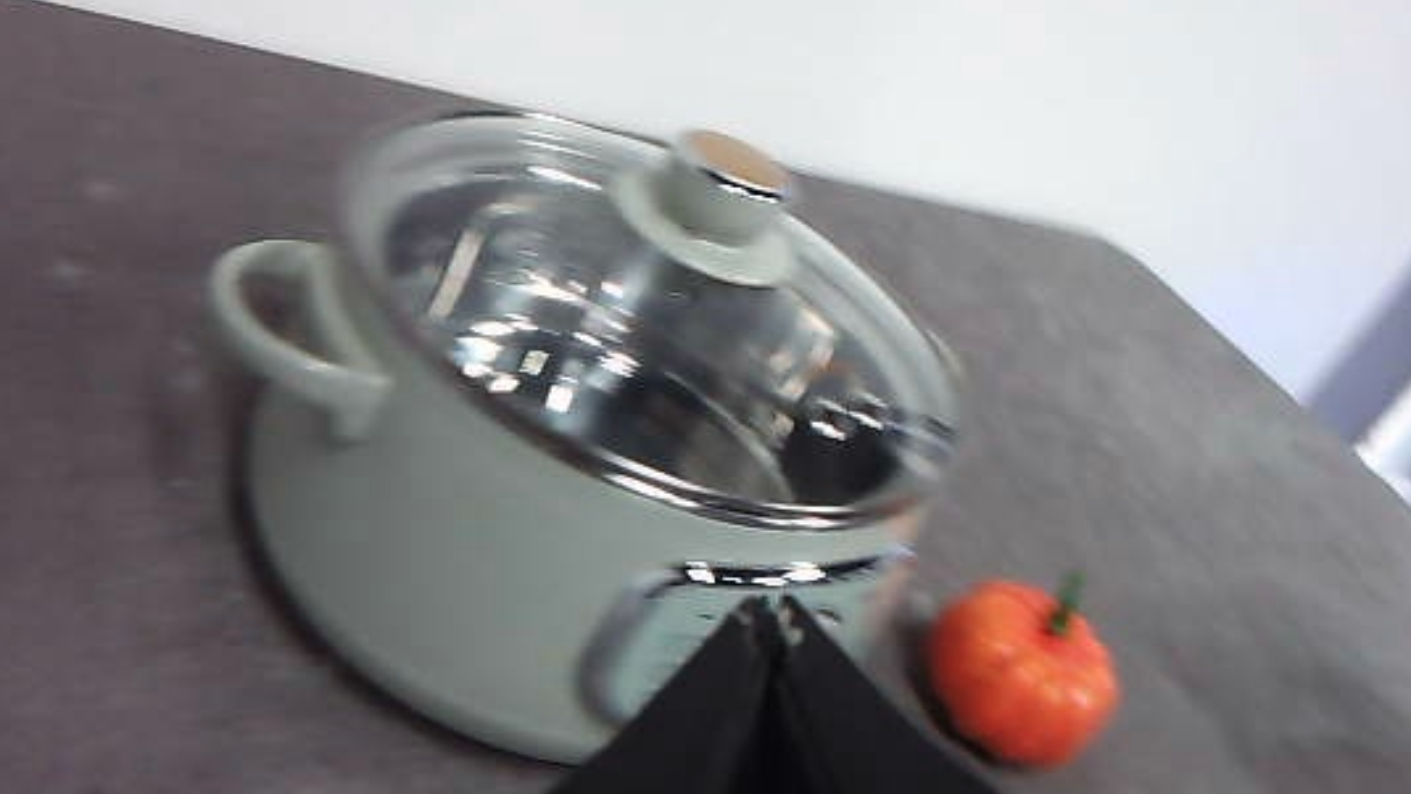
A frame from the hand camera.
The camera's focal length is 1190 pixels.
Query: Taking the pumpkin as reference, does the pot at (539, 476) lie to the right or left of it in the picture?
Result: left
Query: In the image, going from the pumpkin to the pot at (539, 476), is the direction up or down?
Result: up
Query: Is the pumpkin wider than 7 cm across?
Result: yes
